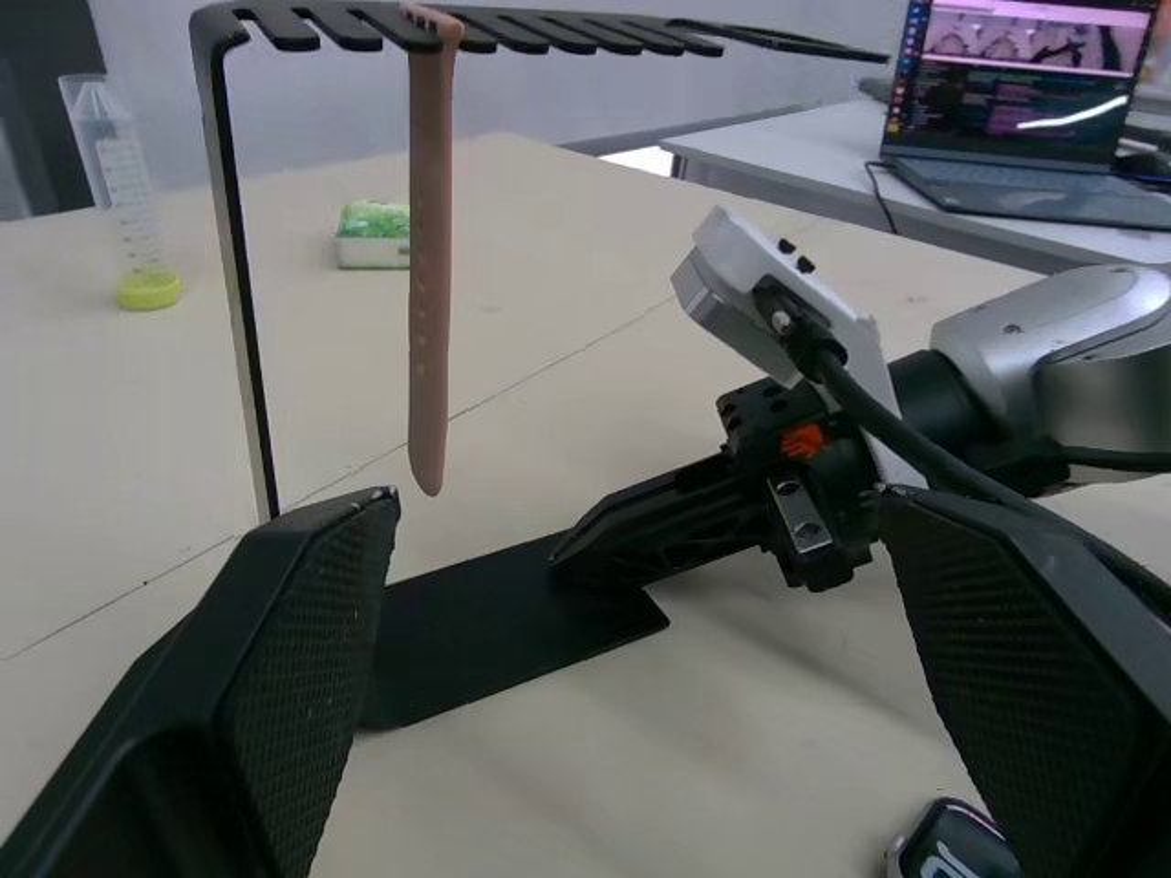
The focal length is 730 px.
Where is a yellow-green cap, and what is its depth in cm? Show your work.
Location: (149, 291)
Opposite edges: (117, 295), (182, 285)
Span in the image = √((182 - 117)² + (295 - 285)²) = 66 px
True span ≈ 3.9 cm
Distance from the camera = focal length × true span / span in the image = 730 × 3.9 / 66 = 43.1 cm
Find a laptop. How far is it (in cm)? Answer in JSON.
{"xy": [1010, 96], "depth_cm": 97.8}
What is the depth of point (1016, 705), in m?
0.07
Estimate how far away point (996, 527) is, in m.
0.07
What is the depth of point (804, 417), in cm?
21.9
